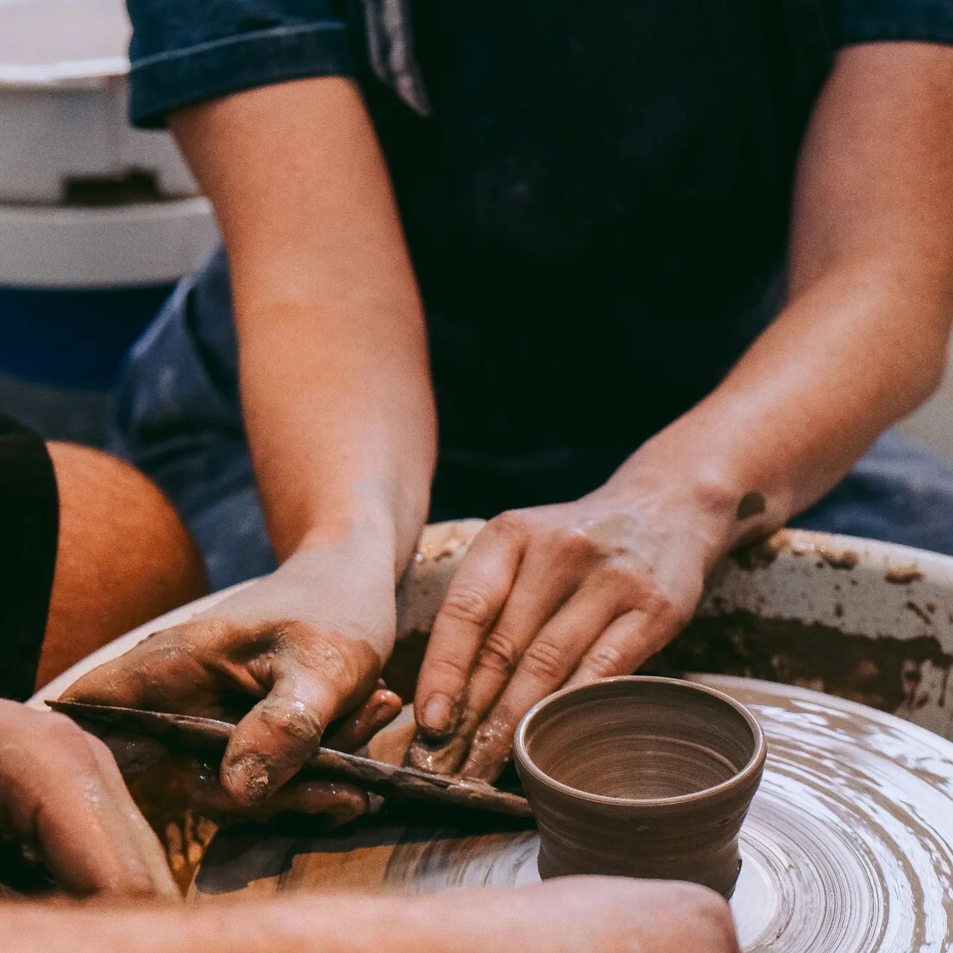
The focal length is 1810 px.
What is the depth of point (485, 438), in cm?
101.0
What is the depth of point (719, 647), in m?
0.868
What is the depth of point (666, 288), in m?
0.966
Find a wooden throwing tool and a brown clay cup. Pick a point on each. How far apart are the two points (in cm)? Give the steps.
Wooden throwing tool: at (317, 762), depth ~ 69.3 cm
Brown clay cup: at (640, 779), depth ~ 72.3 cm
Offset in the image plane ~ 12.7 cm
Depth offset = 72.3 - 69.3 = 3.0 cm
Distance = sqrt(offset in the image plane**2 + depth offset**2) = sqrt(12.7**2 + 3.0**2) = 13.0 cm
